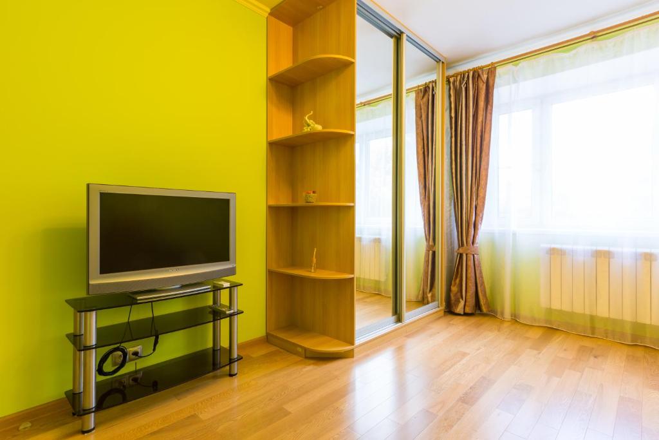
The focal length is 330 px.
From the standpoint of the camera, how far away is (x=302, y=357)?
240 cm

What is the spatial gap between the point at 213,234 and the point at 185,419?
1.00m

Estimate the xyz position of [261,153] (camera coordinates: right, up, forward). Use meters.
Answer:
(-0.54, 0.52, 2.63)

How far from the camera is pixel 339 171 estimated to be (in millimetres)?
2486

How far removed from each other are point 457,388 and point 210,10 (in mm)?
2948

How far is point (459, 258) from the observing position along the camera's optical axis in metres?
3.47

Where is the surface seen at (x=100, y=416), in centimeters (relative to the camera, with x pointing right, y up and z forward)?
(-117, -100, 170)

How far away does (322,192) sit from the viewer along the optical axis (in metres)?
2.61

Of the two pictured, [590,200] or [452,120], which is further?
[452,120]

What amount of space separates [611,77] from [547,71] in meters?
0.48

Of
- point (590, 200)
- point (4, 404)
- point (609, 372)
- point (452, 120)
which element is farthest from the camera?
point (452, 120)

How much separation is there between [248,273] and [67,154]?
133cm

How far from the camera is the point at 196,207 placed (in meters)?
2.00

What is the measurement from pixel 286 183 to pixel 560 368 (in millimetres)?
2394

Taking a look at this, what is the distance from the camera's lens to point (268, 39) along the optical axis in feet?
8.70

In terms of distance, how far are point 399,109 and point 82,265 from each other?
2.58m

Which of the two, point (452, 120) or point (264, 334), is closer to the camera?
point (264, 334)

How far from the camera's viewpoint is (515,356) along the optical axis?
243 cm

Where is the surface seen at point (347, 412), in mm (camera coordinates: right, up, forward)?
(92, -1001, 1731)

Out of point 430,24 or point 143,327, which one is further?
point 430,24

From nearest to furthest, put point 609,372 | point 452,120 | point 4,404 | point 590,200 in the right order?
point 4,404
point 609,372
point 590,200
point 452,120

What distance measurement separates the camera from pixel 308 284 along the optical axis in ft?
8.96

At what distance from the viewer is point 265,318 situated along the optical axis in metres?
2.67
